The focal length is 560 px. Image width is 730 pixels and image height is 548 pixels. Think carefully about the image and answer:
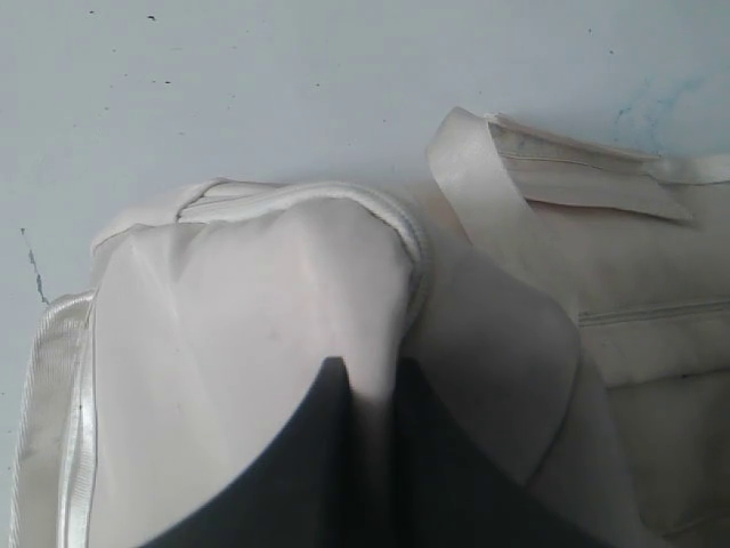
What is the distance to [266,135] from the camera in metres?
0.326

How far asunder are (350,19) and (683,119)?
242 millimetres

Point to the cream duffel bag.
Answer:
(251,344)

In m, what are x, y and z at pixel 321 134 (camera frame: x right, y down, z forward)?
(-0.025, -0.068, 0.333)

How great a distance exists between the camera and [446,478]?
2.88 inches

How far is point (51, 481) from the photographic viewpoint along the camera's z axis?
9.18 inches

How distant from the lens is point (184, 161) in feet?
1.013

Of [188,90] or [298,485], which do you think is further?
[188,90]

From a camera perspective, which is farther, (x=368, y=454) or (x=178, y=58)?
(x=178, y=58)

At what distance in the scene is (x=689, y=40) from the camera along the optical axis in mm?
429

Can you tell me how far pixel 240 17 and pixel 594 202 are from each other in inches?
9.52

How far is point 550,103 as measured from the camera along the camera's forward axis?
0.379m

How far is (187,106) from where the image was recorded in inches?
12.72

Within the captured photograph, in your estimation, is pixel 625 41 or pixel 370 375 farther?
pixel 625 41

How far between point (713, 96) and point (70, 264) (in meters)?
0.437

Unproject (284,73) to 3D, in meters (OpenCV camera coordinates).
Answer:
(-0.048, -0.107, 0.345)

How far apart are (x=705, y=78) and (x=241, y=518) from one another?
1.543 feet

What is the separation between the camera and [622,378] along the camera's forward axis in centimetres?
27.1
